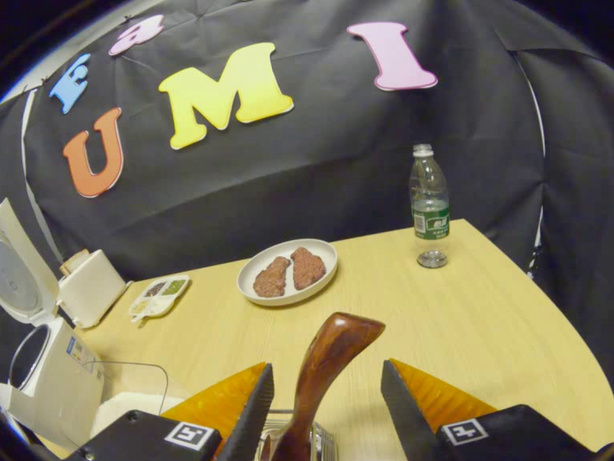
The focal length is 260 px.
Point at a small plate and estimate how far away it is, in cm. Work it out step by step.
Position in the image: (318, 246)
Endpoints: (239, 289), (337, 256)
Size in pixels = √((337 − 239)² + (289 − 256)²) = 103 px
Physical size ≈ 20.0 cm
Depth = focal length × physical size ÷ size in pixels = 260 × 20.0 ÷ 103 = 50.5 cm
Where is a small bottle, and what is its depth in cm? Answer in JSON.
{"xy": [428, 184], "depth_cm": 33.4}
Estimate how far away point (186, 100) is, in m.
0.482
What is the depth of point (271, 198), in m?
0.619
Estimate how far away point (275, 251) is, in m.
0.555
